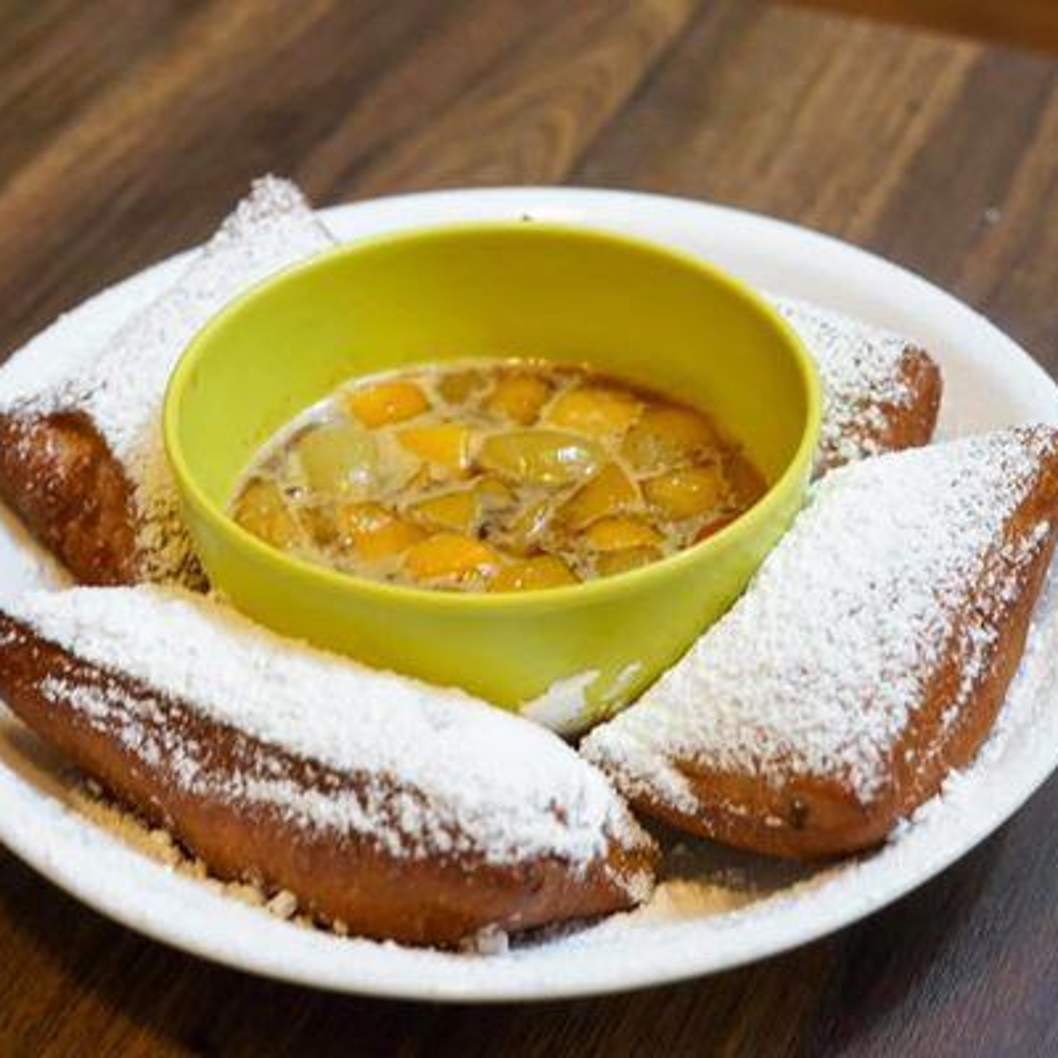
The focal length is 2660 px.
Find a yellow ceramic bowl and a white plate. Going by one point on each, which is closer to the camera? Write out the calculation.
Yellow ceramic bowl: at (493, 318), depth ≈ 58.1 cm
White plate: at (699, 876), depth ≈ 48.9 cm
Comparison: 48.9 < 58.1
Closer to the camera: white plate
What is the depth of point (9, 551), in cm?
55.1
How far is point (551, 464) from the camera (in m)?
0.552
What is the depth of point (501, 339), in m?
0.585
